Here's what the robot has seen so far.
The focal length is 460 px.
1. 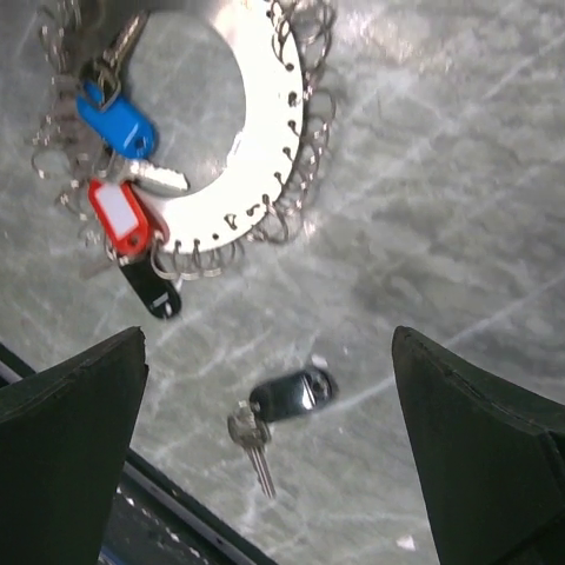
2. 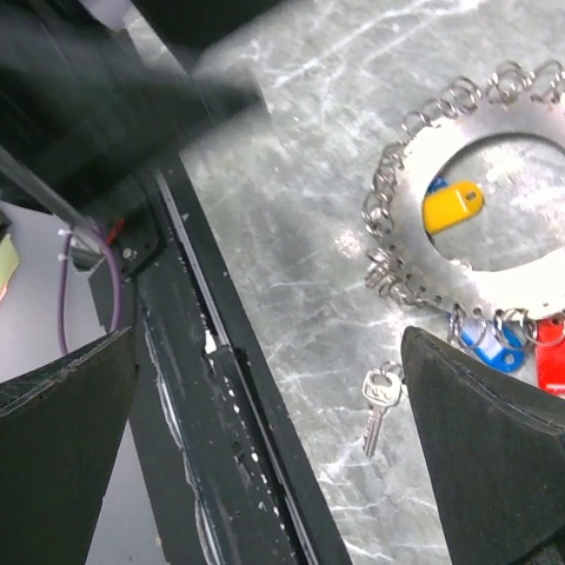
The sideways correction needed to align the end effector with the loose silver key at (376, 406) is six centimetres to the right.
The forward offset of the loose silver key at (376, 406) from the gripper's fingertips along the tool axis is four centimetres.
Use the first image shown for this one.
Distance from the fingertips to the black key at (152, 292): twelve centimetres.
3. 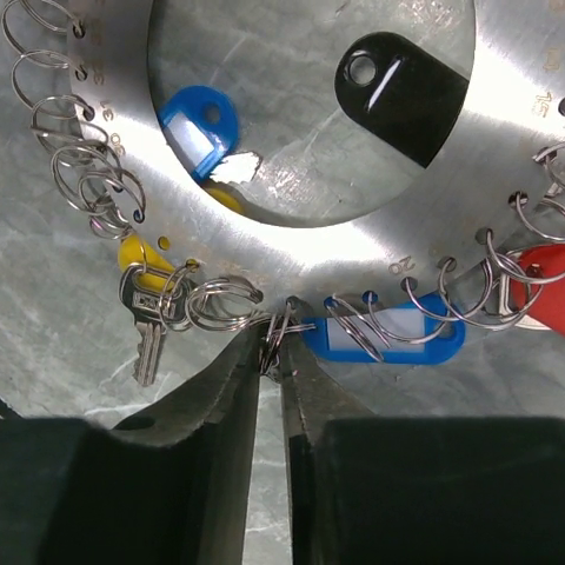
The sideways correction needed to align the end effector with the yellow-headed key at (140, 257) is four centimetres to the left.
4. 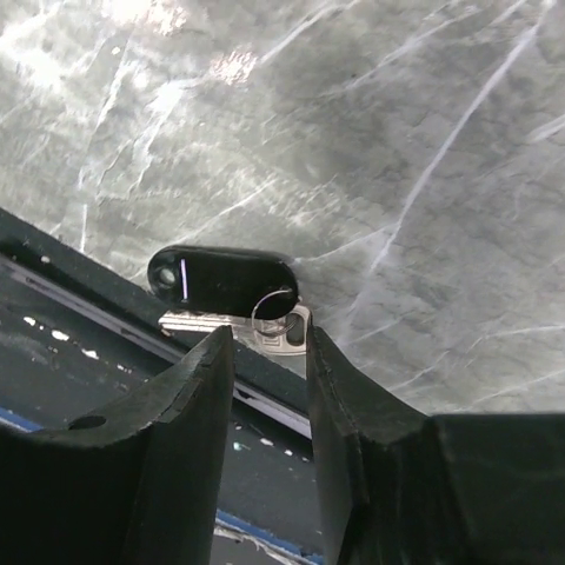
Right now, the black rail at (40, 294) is nine centimetres from the gripper tips.
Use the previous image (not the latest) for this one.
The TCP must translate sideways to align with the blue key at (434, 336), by five centimetres to the right.
